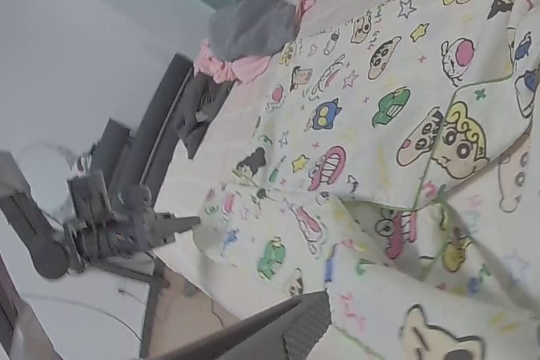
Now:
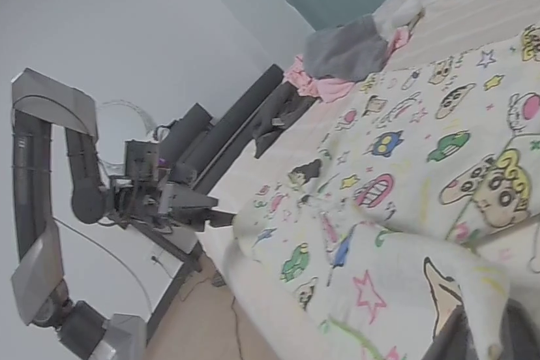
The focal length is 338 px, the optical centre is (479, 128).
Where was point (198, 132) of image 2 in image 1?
[120, 148]
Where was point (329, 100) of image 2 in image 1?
[249, 80]
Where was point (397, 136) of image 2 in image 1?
[334, 105]
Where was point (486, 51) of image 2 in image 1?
[404, 1]
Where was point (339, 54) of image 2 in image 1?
[247, 30]
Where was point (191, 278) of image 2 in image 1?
[162, 296]
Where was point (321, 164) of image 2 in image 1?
[264, 151]
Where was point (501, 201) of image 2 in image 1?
[459, 154]
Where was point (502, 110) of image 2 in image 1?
[435, 60]
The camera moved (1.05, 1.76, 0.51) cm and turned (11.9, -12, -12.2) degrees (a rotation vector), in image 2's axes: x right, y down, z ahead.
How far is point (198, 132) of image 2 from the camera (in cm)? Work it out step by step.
Same point in image 1: (120, 148)
Lens distortion: too large to triangulate
Depth by eye ≈ 195.5 cm
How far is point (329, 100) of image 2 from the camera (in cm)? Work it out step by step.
Same point in image 1: (249, 80)
Lens distortion: too large to triangulate
Depth by eye ≈ 73.0 cm
